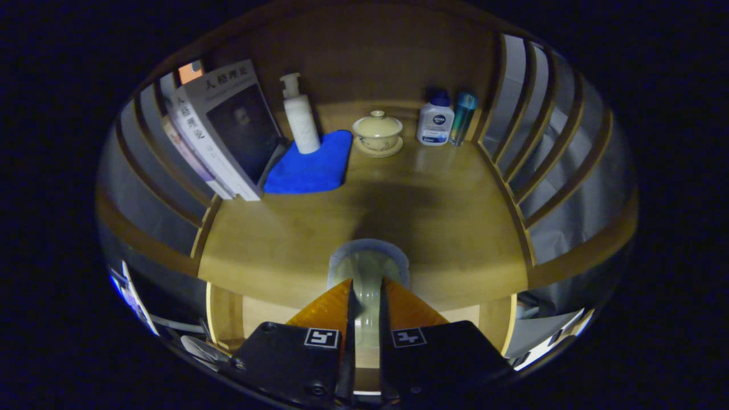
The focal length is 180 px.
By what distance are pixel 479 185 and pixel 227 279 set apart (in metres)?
0.443

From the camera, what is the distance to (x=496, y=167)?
267 mm

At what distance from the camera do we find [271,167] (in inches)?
12.07

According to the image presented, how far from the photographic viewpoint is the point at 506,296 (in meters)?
0.162

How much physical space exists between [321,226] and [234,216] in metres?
0.176

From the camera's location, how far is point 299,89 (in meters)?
0.232

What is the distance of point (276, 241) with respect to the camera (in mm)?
230

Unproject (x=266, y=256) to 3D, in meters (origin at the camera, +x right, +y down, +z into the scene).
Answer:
(-0.143, 0.078, 0.217)

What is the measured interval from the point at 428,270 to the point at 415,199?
116mm

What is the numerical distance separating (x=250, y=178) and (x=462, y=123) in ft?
1.312

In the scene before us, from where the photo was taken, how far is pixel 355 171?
0.298 meters

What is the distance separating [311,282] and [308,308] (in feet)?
0.382

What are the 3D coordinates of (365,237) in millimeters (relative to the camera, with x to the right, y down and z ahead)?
(-5, 43, 229)

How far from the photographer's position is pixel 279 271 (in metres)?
0.204

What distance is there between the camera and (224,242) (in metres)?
0.229

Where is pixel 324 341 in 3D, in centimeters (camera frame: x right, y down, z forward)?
(-1.9, 6.5, 5.5)

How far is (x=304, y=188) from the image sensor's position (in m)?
0.272

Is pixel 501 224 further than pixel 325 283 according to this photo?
Yes

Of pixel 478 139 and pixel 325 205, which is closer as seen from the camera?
pixel 325 205

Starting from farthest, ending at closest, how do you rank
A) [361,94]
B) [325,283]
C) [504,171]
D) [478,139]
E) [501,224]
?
1. [478,139]
2. [361,94]
3. [504,171]
4. [501,224]
5. [325,283]

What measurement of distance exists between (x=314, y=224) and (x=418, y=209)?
0.145 metres

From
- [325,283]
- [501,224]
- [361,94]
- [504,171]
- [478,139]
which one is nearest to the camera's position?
[325,283]

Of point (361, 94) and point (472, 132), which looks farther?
point (472, 132)
